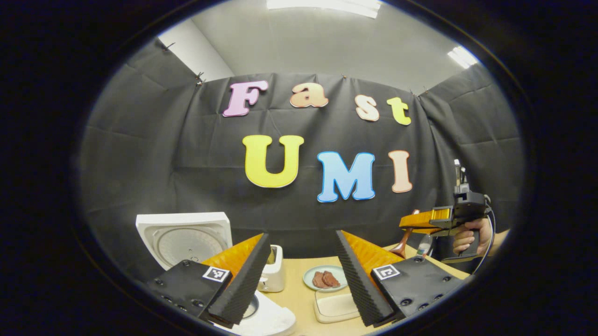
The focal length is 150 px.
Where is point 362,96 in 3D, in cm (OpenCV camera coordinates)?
(47.5, -62.6, 92.4)

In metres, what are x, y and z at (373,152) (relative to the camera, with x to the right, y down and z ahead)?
(0.487, -0.129, 0.891)

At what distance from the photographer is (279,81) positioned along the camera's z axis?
0.94 meters

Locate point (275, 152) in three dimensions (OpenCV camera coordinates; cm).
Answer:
(-13.8, -11.3, 87.1)

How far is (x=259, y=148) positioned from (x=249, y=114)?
0.969ft

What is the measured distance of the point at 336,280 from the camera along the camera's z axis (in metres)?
0.48

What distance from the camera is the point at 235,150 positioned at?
33.28 inches

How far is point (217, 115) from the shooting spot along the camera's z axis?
868 mm

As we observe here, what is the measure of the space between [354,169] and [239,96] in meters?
0.99

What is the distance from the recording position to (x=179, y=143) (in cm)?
78.7

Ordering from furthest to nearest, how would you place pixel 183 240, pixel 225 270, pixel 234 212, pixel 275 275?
pixel 234 212 > pixel 275 275 > pixel 183 240 > pixel 225 270

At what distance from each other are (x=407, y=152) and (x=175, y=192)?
5.418 ft

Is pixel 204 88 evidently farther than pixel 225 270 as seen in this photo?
Yes

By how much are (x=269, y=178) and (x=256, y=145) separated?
0.24 meters

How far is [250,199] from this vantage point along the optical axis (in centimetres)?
81.3

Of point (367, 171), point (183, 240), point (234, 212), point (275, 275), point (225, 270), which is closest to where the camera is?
point (225, 270)

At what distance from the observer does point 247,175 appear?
32.66 inches

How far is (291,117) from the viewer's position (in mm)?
908

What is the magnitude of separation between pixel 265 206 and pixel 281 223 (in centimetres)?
15.4

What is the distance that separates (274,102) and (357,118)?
0.58 m

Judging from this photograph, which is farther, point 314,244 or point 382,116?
point 382,116

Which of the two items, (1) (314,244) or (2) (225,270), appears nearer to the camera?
(2) (225,270)

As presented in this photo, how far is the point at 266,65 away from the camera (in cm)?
193.1
